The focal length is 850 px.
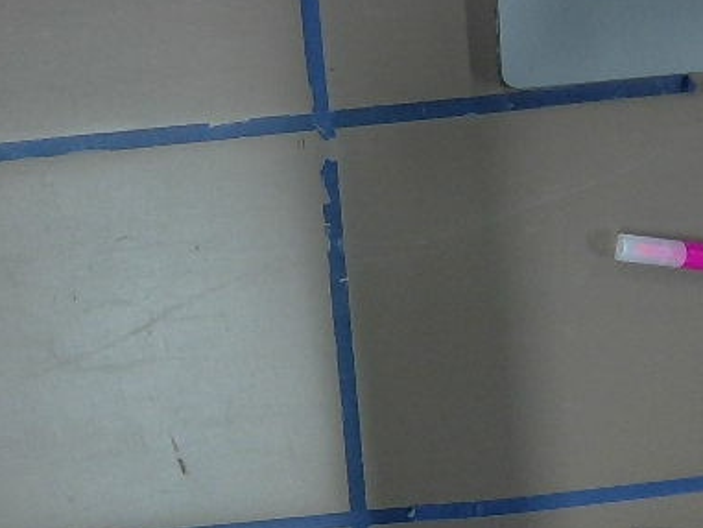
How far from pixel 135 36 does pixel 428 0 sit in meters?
0.161

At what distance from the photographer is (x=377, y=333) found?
49.9cm

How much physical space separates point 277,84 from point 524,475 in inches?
10.77

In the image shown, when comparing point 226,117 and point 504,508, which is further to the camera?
point 504,508

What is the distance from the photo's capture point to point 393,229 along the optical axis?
1.600ft

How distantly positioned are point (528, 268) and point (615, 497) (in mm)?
153

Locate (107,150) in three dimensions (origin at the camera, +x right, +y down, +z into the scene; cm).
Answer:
(-13.6, -6.3, 46.8)

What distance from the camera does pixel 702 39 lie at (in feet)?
1.545

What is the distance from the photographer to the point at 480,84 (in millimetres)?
475

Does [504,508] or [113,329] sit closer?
[113,329]

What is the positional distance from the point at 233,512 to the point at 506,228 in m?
0.234

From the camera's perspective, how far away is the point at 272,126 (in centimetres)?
47.1

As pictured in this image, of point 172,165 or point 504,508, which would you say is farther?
point 504,508

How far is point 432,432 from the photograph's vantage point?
0.513m

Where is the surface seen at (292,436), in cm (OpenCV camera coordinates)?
(-3.5, 10.2, 50.8)

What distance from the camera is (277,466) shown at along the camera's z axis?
511mm

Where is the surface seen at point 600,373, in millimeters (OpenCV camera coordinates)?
(146, 64, 513)

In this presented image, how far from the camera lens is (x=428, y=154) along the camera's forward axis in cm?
48.0

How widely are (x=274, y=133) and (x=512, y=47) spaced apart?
0.138 m

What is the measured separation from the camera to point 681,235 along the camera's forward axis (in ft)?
1.639

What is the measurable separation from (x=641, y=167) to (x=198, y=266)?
256 millimetres
